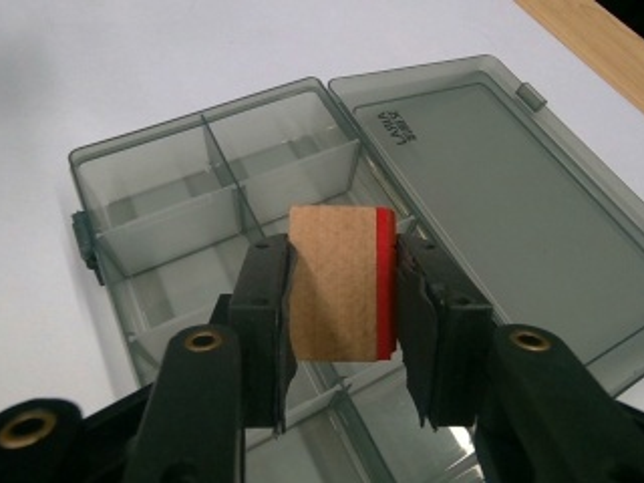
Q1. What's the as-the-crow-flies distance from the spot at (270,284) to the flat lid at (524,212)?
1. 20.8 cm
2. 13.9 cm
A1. 1

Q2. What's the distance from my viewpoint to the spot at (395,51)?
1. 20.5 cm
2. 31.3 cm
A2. 2

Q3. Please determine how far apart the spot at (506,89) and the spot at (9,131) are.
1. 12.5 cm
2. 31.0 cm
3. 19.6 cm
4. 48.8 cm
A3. 2

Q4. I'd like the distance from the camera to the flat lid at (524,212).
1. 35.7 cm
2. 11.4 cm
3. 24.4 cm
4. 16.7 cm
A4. 3

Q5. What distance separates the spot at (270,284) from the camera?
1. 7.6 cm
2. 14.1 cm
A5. 1

